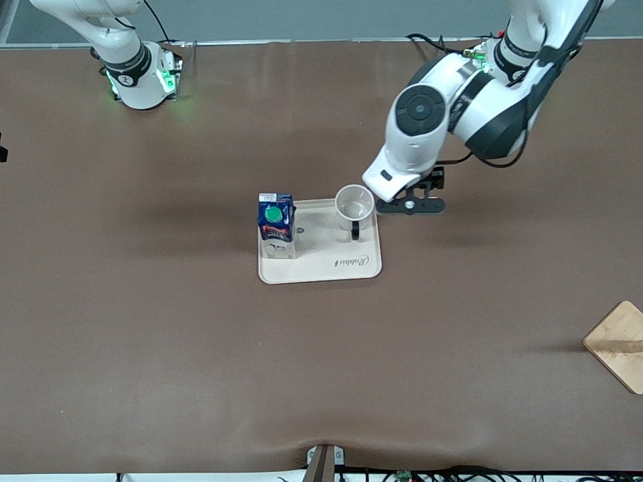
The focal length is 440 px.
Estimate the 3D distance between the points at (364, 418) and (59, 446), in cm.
67.4
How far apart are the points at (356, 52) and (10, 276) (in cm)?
112.6
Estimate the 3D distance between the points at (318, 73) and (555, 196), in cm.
74.6
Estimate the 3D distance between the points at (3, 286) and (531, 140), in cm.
143.6
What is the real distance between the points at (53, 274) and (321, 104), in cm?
84.0
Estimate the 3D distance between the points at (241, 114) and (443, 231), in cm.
65.8
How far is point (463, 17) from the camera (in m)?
2.424
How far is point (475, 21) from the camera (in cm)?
242.3
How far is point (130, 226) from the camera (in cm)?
115.7
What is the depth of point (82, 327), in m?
1.067
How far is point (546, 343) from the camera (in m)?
1.033
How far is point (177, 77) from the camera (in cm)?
132.6
